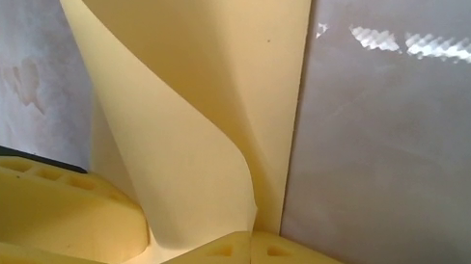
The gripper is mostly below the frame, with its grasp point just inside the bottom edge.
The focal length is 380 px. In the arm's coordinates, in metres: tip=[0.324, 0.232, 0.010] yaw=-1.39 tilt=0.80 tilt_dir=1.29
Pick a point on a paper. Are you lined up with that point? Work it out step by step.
Paper: pixel (186, 7)
Going straight down, the gripper lands at: (261, 246)
Error right in the image ≈ -0.017 m
Error up in the image ≈ 0.060 m
Image right, in the arm's axes = (cos(yaw), sin(yaw)) = (cos(-1.39), sin(-1.39)) = (0.180, -0.984)
Image up, in the arm's axes = (-sin(yaw), cos(yaw)) = (0.984, 0.180)
Move = error right × image right + error up × image up = -0.017 × (0.180, -0.984) + 0.060 × (0.984, 0.180) = (0.056, 0.028) m
Target = tip + move = (0.324, 0.232) + (0.056, 0.028) = (0.380, 0.260) m
Length of the move = √(0.056² + 0.028²) = 0.063 m
Lined up (within 0.02 m)? 0.063 ≥ 0.02, so no
